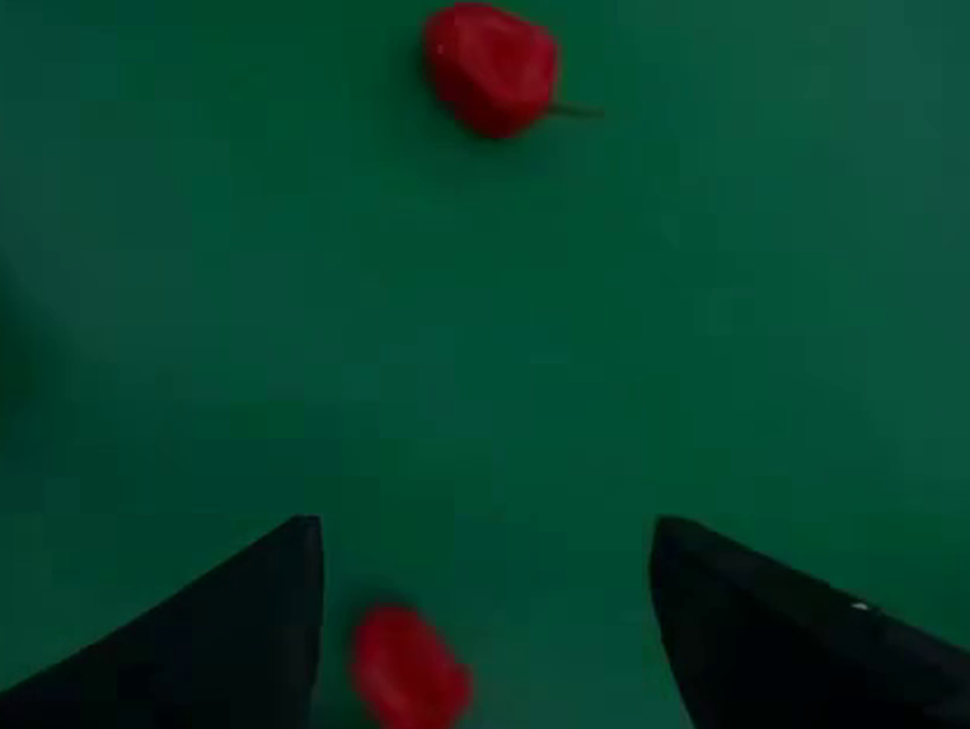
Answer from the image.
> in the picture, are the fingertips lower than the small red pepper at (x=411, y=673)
No.
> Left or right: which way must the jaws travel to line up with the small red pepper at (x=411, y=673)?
Left.
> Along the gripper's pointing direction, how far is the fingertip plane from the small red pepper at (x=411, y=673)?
5.8 cm.
